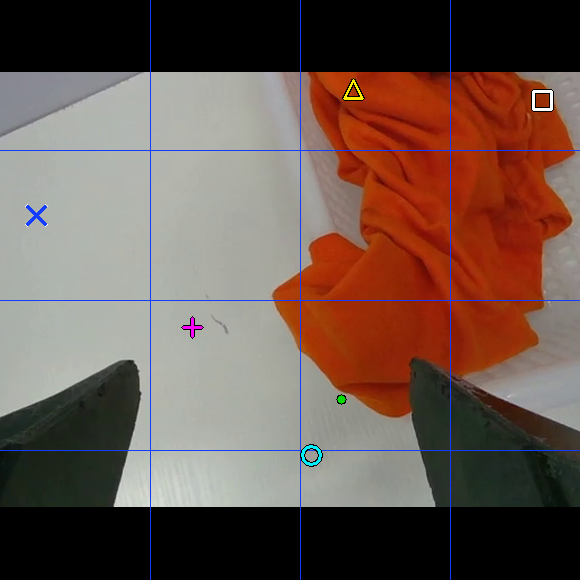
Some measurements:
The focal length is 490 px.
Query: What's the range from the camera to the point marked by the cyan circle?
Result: around 32.5 cm
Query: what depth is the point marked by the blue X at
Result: around 42.1 cm
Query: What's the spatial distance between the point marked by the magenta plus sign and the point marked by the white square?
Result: around 28.9 cm
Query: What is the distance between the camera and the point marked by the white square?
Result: around 32.1 cm
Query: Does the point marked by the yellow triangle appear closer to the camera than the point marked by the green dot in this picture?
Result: yes
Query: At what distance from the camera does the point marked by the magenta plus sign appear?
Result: around 36.5 cm
